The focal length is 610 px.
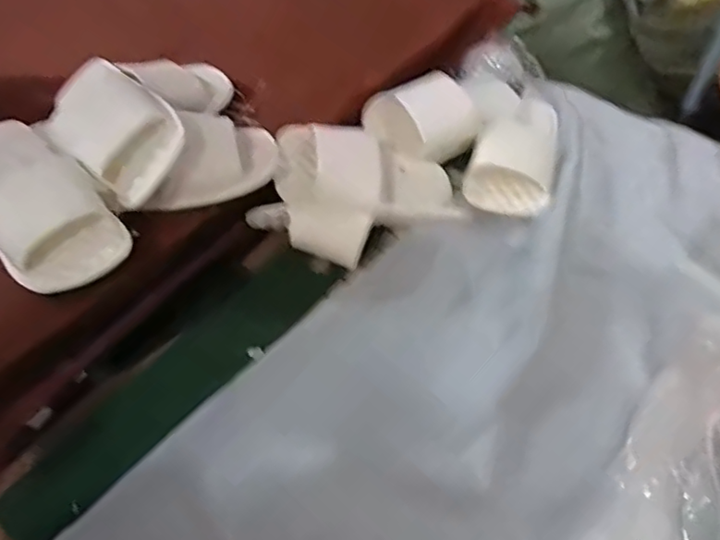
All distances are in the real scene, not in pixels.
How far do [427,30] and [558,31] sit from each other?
1386 mm

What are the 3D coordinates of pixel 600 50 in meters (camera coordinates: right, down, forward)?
(0.799, -0.732, 2.084)

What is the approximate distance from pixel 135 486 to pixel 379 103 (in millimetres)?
520

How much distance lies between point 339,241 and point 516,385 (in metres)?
0.218

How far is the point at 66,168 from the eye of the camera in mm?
542

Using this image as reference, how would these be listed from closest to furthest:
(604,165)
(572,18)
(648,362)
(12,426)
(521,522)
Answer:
(12,426)
(521,522)
(648,362)
(604,165)
(572,18)

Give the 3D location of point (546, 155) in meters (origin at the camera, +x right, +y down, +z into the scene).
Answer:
(0.240, -0.147, 0.802)

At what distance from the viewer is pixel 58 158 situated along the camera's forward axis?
0.553 meters

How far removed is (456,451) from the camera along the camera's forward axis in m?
0.537

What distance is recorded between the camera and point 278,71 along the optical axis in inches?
30.16

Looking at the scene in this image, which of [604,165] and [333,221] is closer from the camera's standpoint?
[333,221]

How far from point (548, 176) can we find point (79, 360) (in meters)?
0.586

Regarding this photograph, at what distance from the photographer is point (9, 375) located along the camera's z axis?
1.546ft

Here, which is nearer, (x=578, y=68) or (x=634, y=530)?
(x=634, y=530)

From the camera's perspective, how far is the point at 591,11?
6.628 ft

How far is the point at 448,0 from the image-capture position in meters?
0.920

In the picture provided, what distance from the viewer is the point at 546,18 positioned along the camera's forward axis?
6.766 ft

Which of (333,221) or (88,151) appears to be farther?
(333,221)

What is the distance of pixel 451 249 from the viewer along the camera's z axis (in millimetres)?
703

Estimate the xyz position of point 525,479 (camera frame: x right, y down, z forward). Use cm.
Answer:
(13.9, 17.6, 52.3)

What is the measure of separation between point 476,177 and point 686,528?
0.443 metres

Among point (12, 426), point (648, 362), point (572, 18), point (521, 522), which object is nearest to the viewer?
point (12, 426)

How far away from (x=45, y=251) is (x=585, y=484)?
0.494 metres
